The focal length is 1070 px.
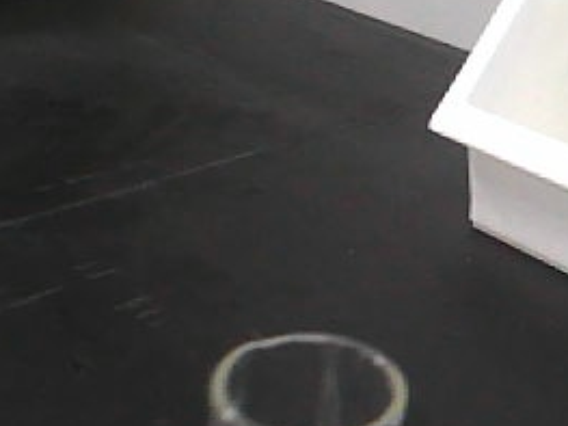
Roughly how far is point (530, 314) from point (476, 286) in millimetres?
35

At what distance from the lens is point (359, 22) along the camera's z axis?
34.44 inches

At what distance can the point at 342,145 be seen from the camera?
0.681 m

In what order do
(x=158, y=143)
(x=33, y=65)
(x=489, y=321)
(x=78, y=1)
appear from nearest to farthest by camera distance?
(x=489, y=321), (x=158, y=143), (x=33, y=65), (x=78, y=1)

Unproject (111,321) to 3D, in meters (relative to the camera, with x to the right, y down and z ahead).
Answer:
(-0.078, 0.049, 0.486)

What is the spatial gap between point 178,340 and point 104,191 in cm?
16.7

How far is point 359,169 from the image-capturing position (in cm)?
65.0

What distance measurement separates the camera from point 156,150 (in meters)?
0.676

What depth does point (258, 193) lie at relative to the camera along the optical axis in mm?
623

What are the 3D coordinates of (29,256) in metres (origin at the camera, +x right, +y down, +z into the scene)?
(-0.126, 0.022, 0.537)

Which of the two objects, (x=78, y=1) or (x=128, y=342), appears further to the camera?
(x=78, y=1)

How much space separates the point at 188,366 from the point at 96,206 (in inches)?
6.69

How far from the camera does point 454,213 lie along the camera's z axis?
0.607 m

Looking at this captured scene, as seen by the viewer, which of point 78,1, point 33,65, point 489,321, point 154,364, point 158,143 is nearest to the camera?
point 154,364

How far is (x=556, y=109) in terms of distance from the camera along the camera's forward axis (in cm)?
51.2

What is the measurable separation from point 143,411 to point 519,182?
0.203 metres

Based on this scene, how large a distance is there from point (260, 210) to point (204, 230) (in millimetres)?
41

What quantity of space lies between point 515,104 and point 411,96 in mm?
253

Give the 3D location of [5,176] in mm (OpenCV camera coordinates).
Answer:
(-160, -21, 625)

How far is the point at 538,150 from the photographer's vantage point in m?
0.477

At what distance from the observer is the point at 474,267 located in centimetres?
54.4

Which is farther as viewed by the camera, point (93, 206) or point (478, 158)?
point (93, 206)

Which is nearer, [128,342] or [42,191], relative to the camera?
[128,342]
